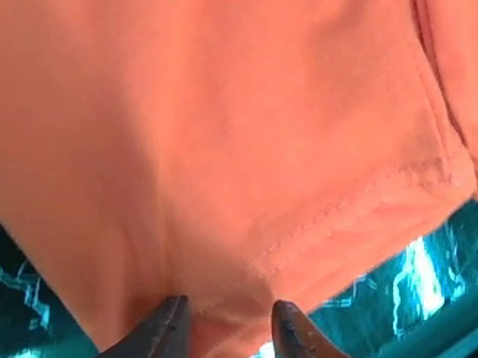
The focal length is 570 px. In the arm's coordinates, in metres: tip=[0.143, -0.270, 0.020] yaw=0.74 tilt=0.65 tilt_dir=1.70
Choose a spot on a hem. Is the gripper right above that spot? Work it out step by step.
Hem: pixel (357, 230)
Going straight down, the gripper lands at: (226, 314)
Offset right in the image ~ 0.038 m
Offset up in the image ~ 0.019 m
Image right, in the arm's axes = (cos(yaw), sin(yaw)) = (cos(0.74), sin(0.74)) = (0.738, 0.674)
Image up, in the arm's axes = (-sin(yaw), cos(yaw)) = (-0.674, 0.738)
Move = offset right * image right + offset up * image up = 0.038 * (0.738, 0.674) + 0.019 * (-0.674, 0.738) = (0.015, 0.040) m
Target = tip + move = (0.143, -0.270) + (0.015, 0.040) = (0.158, -0.230) m
Distance to move = sqrt(0.015**2 + 0.040**2) = 0.043 m
Lined up (within 0.02 m)? 0.043 >= 0.02, so no
